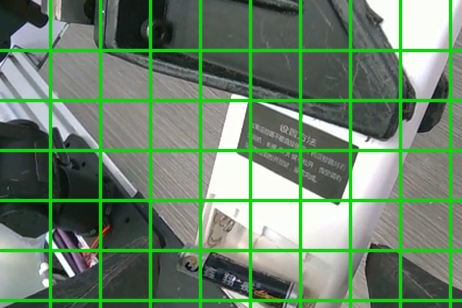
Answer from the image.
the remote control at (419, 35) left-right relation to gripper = Right
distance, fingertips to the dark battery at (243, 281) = 0.5 in
